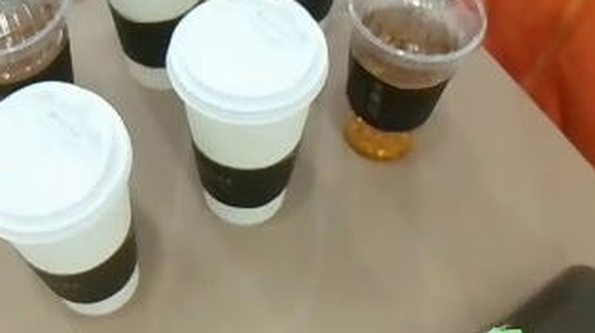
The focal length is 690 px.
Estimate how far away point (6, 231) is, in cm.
31.2
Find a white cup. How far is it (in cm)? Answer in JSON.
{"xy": [249, 53], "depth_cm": 37.0}
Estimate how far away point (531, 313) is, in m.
0.461
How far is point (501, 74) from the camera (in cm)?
59.9
